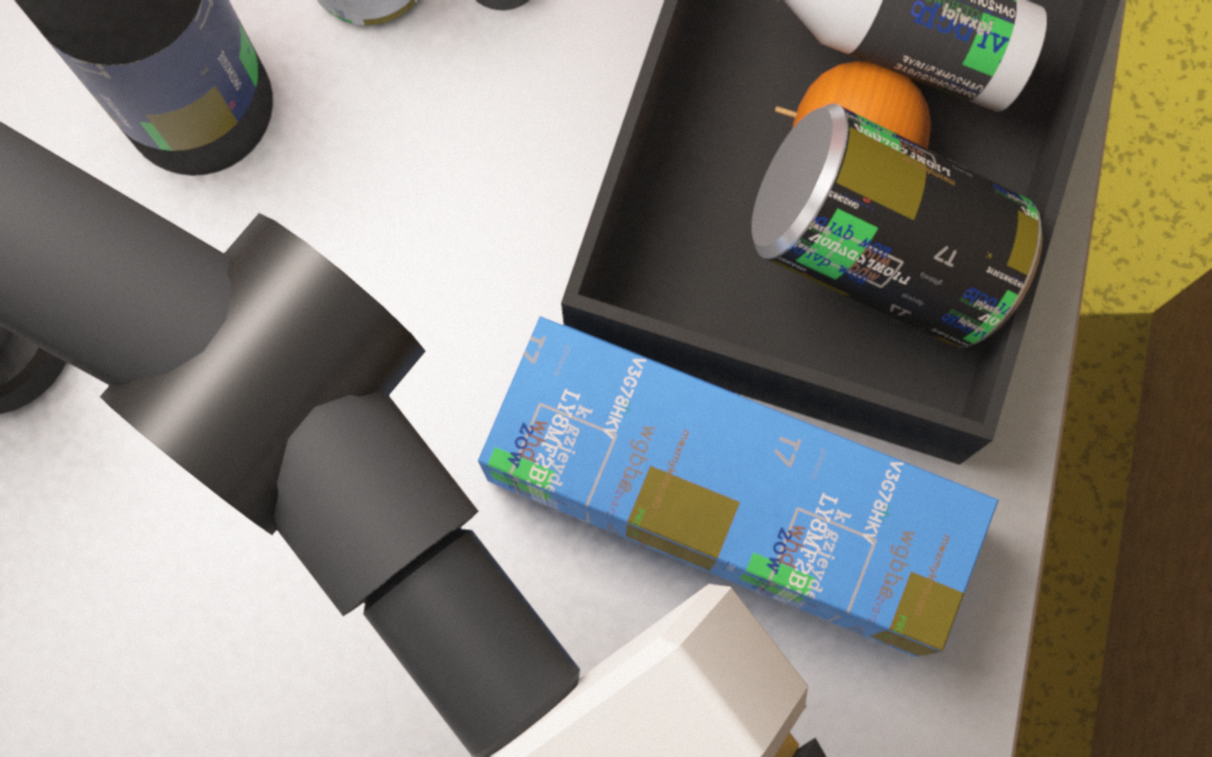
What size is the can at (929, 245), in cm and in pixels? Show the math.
Actual size ≈ 12.6 cm
Endpoints: (769, 165), (1024, 293)
Size in the image = sqrt((1024 - 769)^2 + (293 - 165)^2) = 285 px
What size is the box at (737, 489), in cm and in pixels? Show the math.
Actual size ≈ 21.8 cm
Endpoints: (505, 396), (968, 582)
Size in the image = sqrt((968 - 505)^2 + (582 - 396)^2) = 499 px
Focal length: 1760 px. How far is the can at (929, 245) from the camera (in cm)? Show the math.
Depth = focal length * actual size / size in the image = 1760 * 12.6 / 285 = 77.8 cm
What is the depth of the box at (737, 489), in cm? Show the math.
Depth = focal length * actual size / size in the image = 1760 * 21.8 / 499 = 76.9 cm
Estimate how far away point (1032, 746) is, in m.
1.74
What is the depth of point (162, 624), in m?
0.83
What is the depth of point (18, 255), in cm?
47.1
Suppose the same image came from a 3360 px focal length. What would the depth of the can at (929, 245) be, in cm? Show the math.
Depth = focal length * actual size / size in the image = 3360 * 12.6 / 285 = 148.5 cm
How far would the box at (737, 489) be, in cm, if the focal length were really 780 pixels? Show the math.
Depth = focal length * actual size / size in the image = 780 * 21.8 / 499 = 34.1 cm
